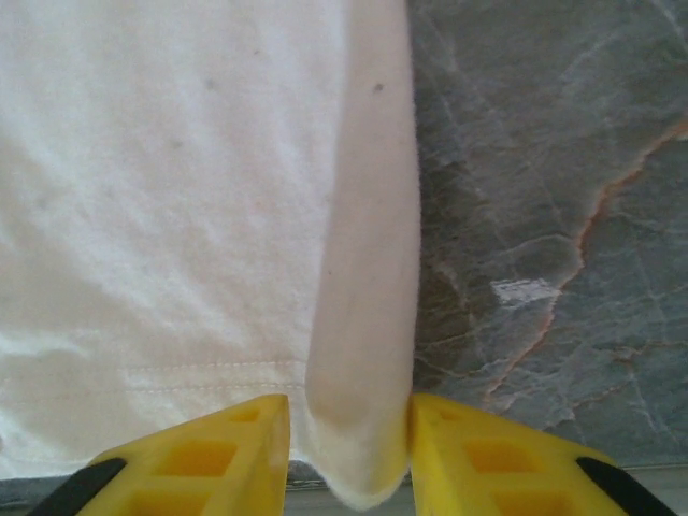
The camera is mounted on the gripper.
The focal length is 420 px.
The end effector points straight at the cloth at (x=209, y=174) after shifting 1 inch to the left and 2 inches up.
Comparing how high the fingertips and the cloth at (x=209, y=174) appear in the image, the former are lower.
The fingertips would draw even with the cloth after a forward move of 1 inch.
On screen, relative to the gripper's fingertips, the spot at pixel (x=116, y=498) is lower.
